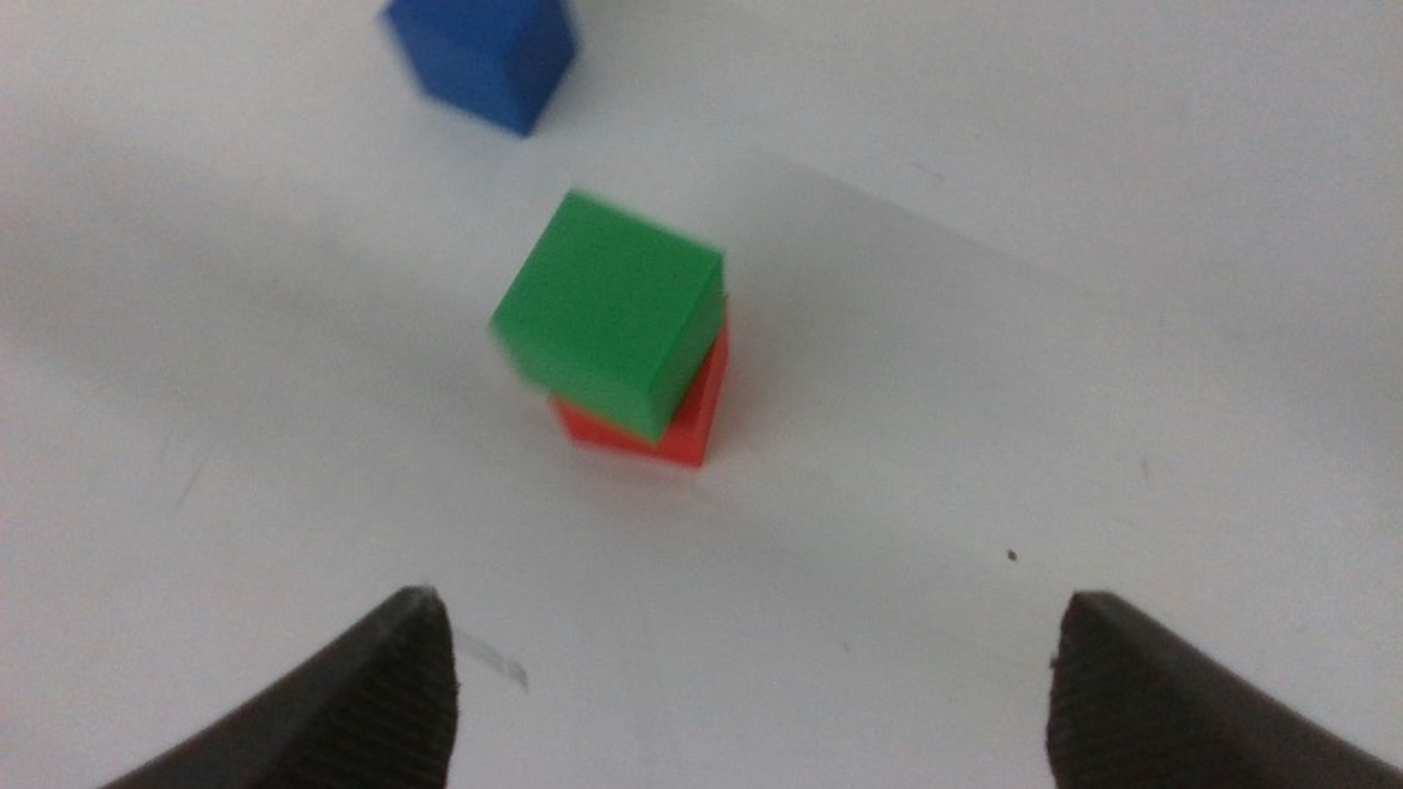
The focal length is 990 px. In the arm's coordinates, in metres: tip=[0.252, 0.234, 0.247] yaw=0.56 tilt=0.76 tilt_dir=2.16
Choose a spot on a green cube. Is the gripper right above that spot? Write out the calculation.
Green cube: pixel (608, 307)
Where the gripper would land: (741, 765)
Gap right in the image ≈ -0.039 m
Gap up in the image ≈ 0.120 m
Image right, in the arm's axes = (cos(yaw), sin(yaw)) = (cos(0.56), sin(0.56)) = (0.847, 0.531)
Image up, in the arm's axes = (-sin(yaw), cos(yaw)) = (-0.531, 0.847)
Move = gap right × image right + gap up × image up = -0.039 × (0.847, 0.531) + 0.120 × (-0.531, 0.847) = (-0.097, 0.081) m
Goal = tip + move = (0.252, 0.234) + (-0.097, 0.081) = (0.155, 0.315) m
Length of the move = √((-0.097)² + 0.081²) = 0.126 m
Lined up (within 0.02 m)? 0.126 ≥ 0.02, so no
